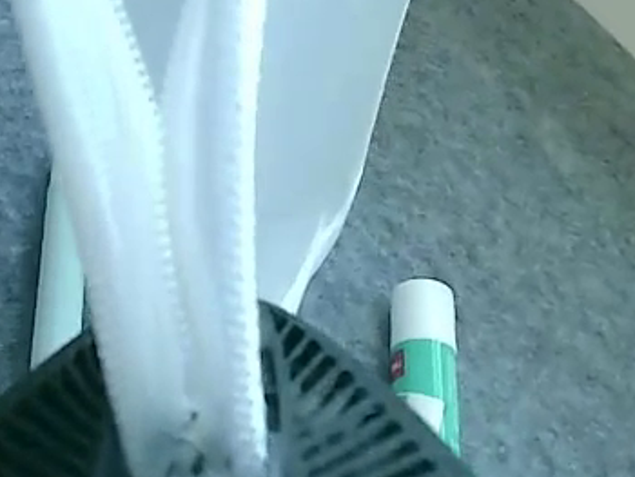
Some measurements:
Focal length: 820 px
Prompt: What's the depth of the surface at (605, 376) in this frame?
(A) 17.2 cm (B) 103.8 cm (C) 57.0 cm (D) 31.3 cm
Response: D

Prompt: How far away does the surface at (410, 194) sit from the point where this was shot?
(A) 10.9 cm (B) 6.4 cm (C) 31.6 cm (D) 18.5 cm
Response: C

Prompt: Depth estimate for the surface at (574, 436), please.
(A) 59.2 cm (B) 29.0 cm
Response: B

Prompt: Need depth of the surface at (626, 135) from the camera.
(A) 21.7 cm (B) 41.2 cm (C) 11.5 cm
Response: B

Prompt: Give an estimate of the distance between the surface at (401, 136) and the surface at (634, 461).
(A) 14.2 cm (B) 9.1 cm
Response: A

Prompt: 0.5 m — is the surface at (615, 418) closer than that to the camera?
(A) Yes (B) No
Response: A

